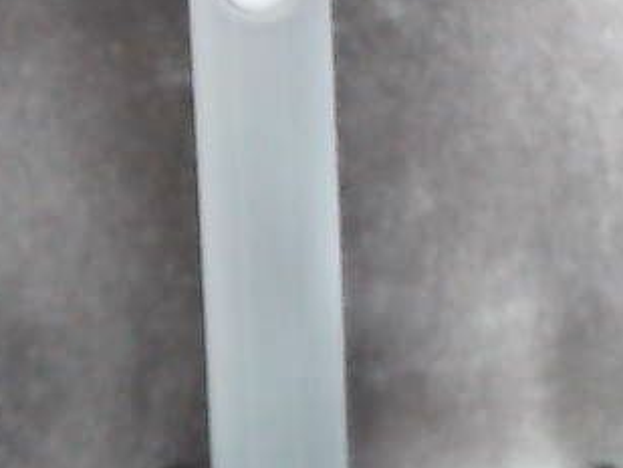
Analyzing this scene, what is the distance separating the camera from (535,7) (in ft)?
0.487

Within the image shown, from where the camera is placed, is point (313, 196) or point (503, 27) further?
point (503, 27)

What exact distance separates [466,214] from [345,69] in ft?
0.096

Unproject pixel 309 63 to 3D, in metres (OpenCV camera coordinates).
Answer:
(0.000, -0.023, 0.126)

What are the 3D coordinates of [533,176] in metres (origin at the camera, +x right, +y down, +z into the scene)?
(0.035, -0.009, 0.145)

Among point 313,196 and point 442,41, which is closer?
point 313,196

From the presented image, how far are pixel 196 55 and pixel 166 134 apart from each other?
0.66 inches

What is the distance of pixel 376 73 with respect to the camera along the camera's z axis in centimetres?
14.4

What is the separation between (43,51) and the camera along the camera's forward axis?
14.0 cm

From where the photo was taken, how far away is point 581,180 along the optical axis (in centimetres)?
14.5

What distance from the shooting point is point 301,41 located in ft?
0.414

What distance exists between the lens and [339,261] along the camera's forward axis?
0.140m

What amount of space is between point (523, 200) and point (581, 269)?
1.4cm

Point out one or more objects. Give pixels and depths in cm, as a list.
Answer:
- grey handle [267,335]: 12.2 cm

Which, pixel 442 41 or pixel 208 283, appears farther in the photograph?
pixel 442 41

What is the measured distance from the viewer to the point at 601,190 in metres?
0.145

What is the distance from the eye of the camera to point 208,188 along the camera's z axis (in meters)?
0.125

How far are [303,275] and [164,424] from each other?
0.105ft
